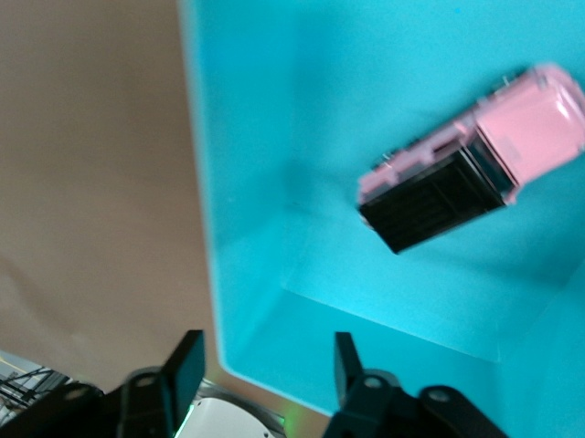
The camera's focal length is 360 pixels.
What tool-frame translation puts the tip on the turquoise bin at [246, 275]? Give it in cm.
2.6 cm to the left; 0.3 cm up; 11.6 cm forward
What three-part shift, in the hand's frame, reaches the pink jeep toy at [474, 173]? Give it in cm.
10.8 cm to the right; 8.1 cm up; 3.4 cm forward
